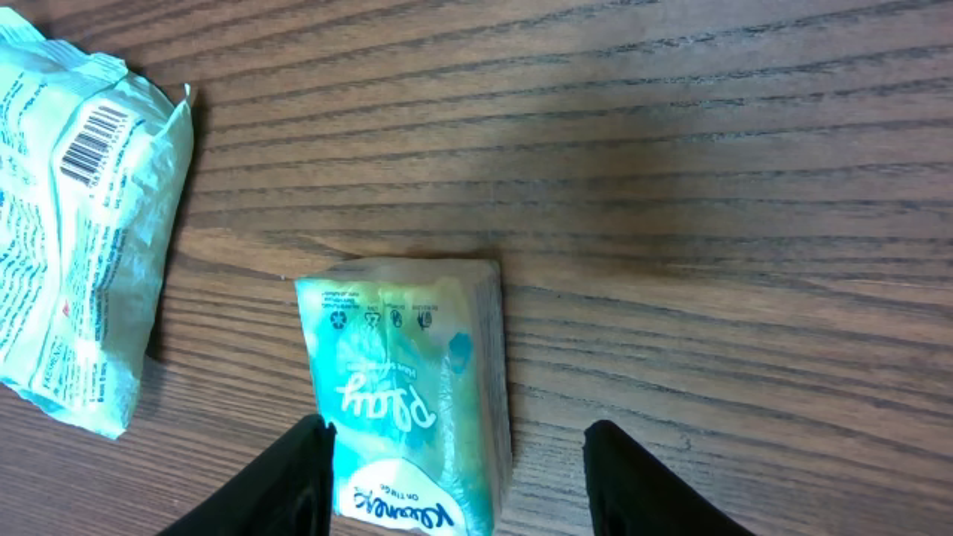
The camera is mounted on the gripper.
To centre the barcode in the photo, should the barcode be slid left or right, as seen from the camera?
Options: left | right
right
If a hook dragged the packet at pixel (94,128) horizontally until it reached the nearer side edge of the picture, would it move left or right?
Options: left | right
left
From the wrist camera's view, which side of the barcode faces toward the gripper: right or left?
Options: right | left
right
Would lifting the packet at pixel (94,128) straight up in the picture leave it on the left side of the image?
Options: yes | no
yes
